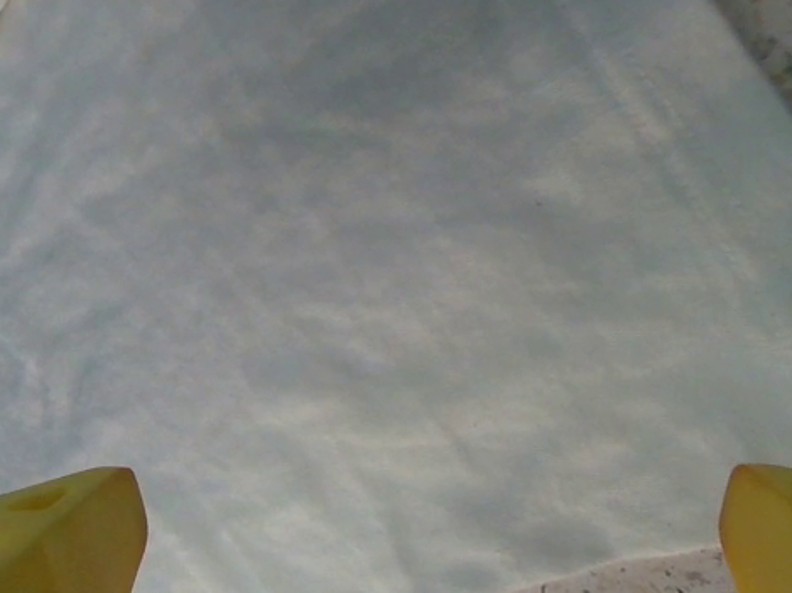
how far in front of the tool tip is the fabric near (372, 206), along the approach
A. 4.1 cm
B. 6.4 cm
B
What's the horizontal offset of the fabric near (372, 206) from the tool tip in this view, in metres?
Left by 0.012 m
